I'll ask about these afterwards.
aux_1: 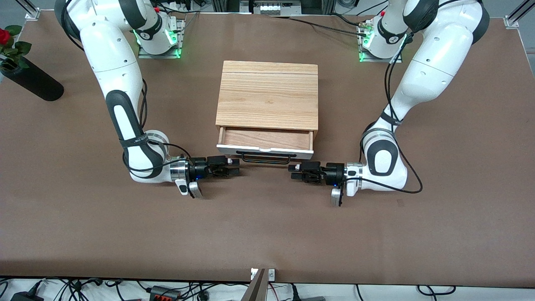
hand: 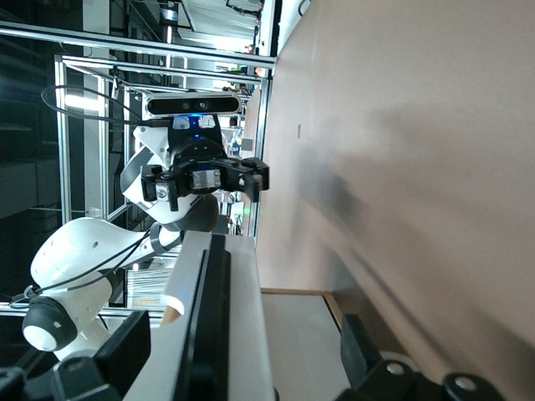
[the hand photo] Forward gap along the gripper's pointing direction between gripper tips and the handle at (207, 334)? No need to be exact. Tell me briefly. Roughly 3 centimetres ahead of the tips.
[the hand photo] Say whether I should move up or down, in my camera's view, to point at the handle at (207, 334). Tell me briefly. The gripper should go down.
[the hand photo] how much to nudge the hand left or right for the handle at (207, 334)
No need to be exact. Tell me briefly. About 3 centimetres left.
